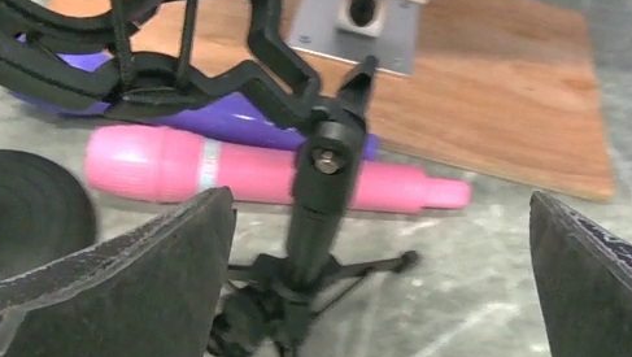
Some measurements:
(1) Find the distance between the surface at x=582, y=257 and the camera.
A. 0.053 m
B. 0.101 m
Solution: B
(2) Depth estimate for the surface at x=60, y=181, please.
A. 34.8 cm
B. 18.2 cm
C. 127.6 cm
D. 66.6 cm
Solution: A
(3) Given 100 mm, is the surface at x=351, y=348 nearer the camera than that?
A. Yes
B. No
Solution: B
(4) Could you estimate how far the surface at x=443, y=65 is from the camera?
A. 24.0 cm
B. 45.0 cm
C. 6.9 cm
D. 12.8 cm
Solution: B
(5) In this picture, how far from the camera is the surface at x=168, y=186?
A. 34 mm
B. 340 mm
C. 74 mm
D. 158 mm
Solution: B
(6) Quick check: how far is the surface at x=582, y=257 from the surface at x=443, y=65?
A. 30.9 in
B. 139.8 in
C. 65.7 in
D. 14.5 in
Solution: D
